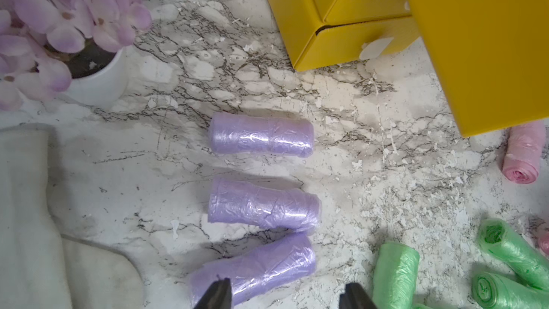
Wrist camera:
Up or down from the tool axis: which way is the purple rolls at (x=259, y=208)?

It's down in the gripper's frame.

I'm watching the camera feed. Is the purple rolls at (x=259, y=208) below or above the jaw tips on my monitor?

The purple rolls at (x=259, y=208) appears above the jaw tips in the photo.

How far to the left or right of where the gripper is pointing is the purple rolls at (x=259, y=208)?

Maybe 2 centimeters to the left.

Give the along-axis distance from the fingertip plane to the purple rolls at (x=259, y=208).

11 centimeters ahead.

